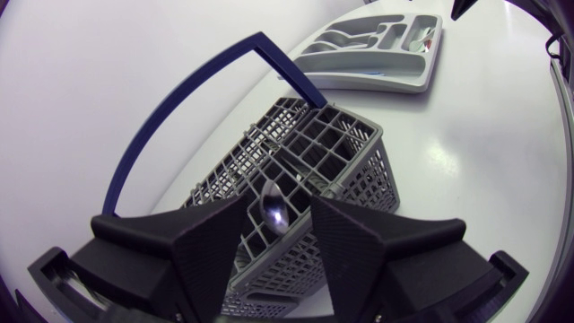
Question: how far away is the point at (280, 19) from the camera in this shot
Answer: ~74.0 centimeters

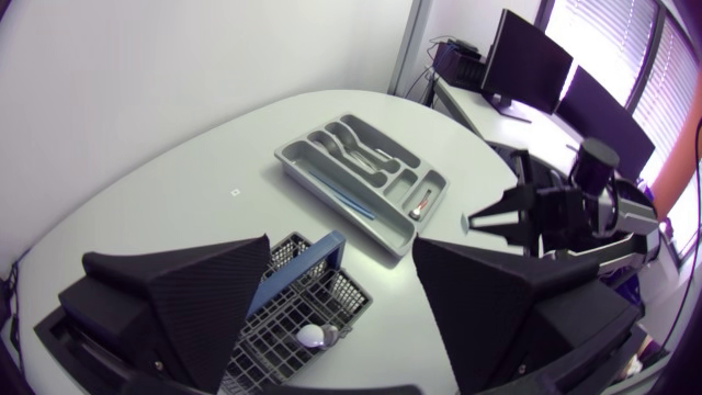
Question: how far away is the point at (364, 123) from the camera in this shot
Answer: ~69.1 centimeters

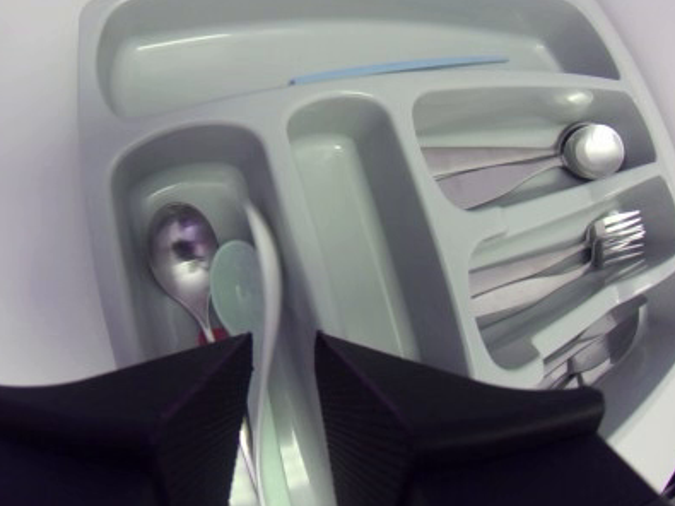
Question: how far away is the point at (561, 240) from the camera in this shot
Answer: ~21.5 centimeters

